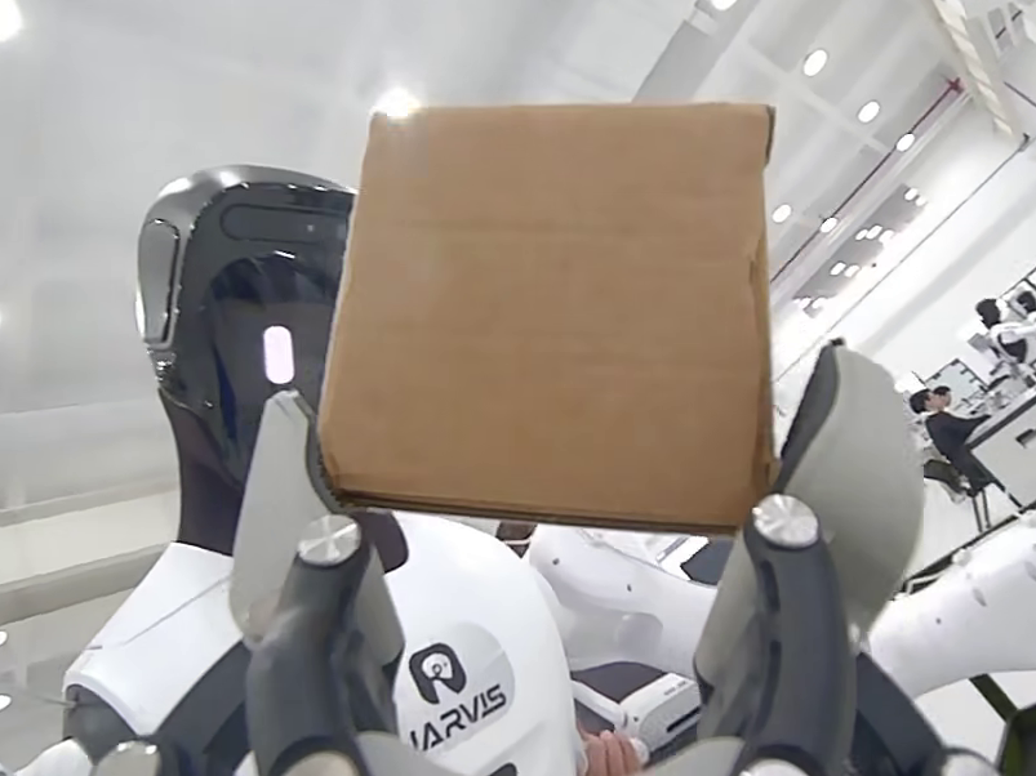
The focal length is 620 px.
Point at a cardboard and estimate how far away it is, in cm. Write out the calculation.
Position in the image: (550, 340)
Endpoints: (336, 318), (768, 318)
Apparent size = 768 - 336 = 432 px
True size ≈ 7.9 cm
Depth = focal length · true size / apparent size = 620 · 7.9 / 432 = 11.3 cm
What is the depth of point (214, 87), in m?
3.296
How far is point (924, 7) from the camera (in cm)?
537.8
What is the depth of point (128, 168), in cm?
333.8
